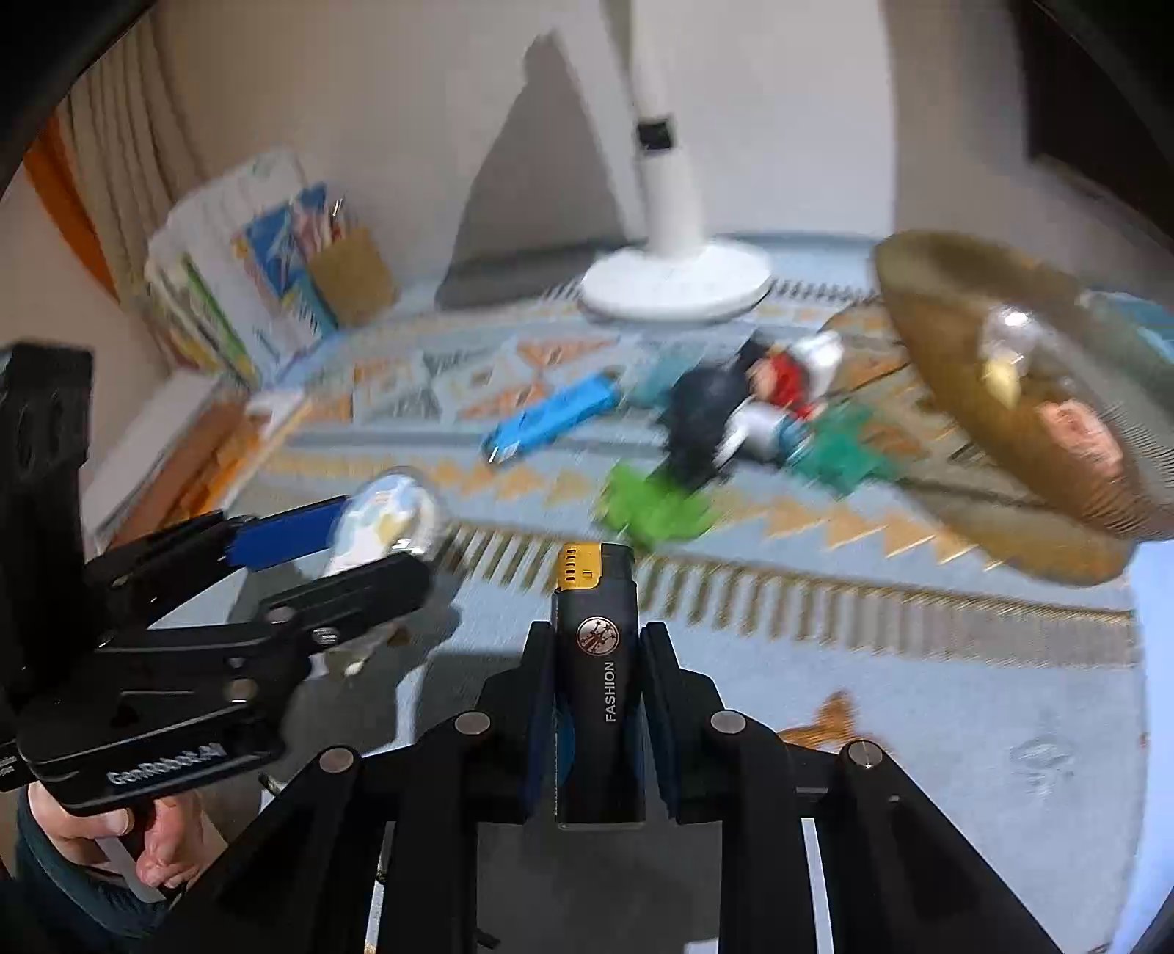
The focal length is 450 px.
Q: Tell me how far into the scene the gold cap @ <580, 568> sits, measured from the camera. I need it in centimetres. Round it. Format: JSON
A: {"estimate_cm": 12}
